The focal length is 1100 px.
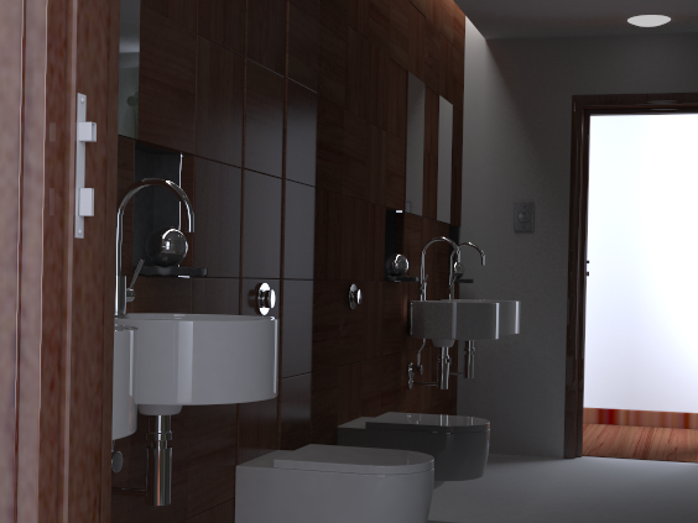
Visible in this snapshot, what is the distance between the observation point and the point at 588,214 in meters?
3.50

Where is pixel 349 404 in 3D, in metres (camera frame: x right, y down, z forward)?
(0.00, 0.49, 3.72)

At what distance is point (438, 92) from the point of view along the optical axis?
366 cm

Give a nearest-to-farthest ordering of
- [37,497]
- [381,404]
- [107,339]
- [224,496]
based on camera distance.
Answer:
[37,497] < [107,339] < [224,496] < [381,404]

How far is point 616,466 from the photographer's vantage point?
345 cm

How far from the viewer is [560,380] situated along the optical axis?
3.51m

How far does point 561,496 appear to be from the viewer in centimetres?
350

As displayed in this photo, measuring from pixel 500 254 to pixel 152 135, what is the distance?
135 cm

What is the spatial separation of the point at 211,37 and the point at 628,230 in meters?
1.43

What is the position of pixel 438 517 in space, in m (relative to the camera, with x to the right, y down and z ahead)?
(0.30, 0.85, 3.62)

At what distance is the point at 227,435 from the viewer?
10.2 feet

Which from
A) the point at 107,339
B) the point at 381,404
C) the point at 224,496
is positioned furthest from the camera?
the point at 381,404

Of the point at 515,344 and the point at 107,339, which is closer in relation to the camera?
the point at 107,339

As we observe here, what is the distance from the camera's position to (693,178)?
340 centimetres

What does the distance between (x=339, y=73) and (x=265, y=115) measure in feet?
1.67

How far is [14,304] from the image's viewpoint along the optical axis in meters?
1.02

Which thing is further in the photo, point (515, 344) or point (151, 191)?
point (515, 344)

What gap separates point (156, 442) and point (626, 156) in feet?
6.06

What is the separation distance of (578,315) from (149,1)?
1.68m

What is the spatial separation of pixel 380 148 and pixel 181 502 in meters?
1.43

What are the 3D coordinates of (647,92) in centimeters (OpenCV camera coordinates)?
(95, -54, 345)

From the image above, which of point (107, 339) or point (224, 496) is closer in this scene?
point (107, 339)

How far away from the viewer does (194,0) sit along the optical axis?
289 centimetres
